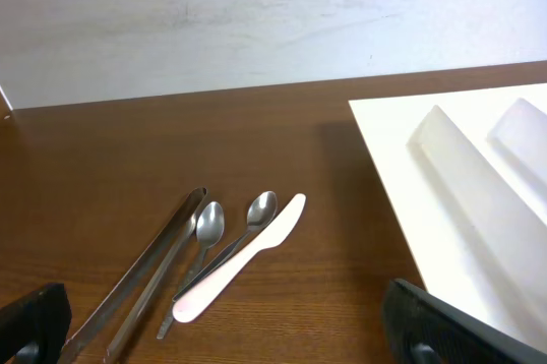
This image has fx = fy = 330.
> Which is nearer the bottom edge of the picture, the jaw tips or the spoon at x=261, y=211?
The jaw tips.
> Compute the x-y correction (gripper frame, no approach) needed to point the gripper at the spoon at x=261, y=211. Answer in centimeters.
Right by 3.4 centimeters, then down by 9.3 centimeters.
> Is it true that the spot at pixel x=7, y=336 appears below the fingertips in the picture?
Yes.
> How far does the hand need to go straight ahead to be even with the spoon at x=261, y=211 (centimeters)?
Approx. 20.2 centimeters.
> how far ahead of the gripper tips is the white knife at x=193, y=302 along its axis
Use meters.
Approx. 0.121 meters.
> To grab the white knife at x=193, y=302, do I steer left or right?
Left.
